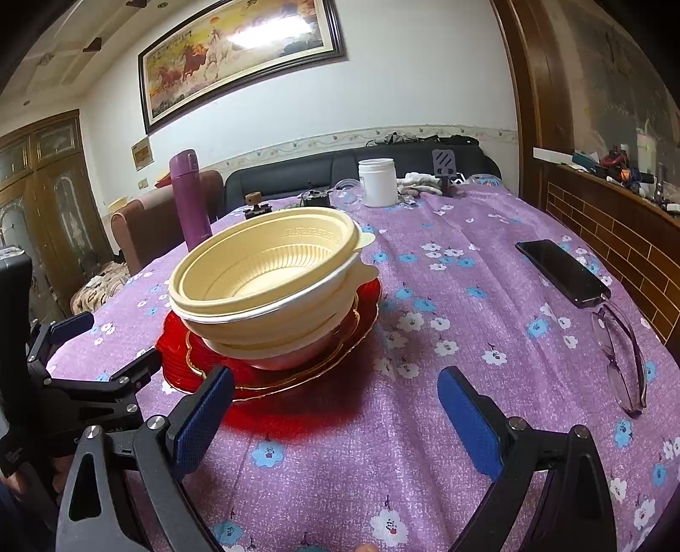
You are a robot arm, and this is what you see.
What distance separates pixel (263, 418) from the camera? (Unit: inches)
~6.8 in
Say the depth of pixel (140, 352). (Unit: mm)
~255 mm
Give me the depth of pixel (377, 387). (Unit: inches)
~6.3 in
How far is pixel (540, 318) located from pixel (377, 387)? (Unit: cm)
~17.0 cm
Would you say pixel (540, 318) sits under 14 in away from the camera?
Yes
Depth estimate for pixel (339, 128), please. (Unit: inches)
~61.9 in
